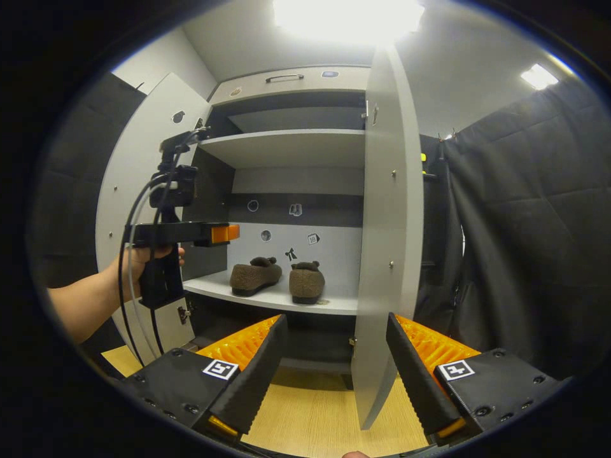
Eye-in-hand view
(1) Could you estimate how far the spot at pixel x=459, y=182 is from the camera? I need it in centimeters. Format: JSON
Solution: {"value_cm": 95.5}
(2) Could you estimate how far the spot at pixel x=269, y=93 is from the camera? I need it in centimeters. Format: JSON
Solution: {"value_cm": 47.8}
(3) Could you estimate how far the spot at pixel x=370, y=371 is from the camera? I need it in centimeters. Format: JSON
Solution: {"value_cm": 19.0}
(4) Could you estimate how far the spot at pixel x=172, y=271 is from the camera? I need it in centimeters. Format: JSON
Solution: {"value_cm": 24.6}
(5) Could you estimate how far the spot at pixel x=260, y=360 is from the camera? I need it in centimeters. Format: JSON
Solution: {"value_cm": 8.6}
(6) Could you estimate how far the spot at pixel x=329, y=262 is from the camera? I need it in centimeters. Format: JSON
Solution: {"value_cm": 71.6}
